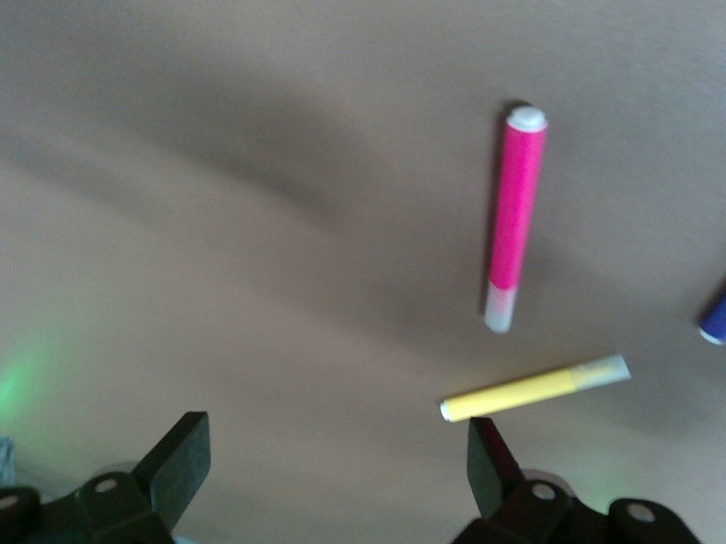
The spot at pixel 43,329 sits 31.1 cm from the camera.
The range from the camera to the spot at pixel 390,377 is 32.4 cm.
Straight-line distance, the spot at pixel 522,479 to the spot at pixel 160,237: 22.0 cm.
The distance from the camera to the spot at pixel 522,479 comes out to 11.3 cm.
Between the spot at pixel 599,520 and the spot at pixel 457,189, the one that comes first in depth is the spot at pixel 599,520.
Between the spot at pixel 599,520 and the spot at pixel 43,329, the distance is 35.4 cm.
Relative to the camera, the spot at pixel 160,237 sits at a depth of 24.8 cm.
